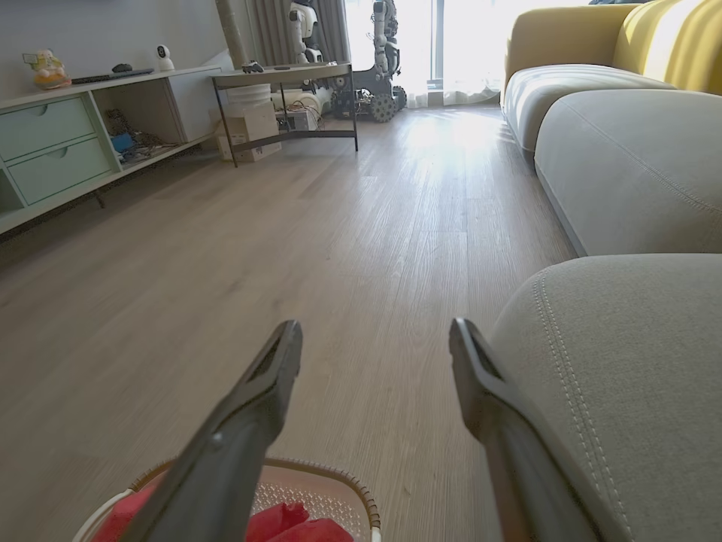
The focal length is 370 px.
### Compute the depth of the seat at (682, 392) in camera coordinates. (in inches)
8.8 in

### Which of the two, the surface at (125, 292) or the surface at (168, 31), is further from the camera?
the surface at (168, 31)

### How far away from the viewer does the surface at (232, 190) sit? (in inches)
73.3 in

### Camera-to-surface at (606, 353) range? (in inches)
10.7 in

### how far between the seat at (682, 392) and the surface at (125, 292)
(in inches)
50.1 in

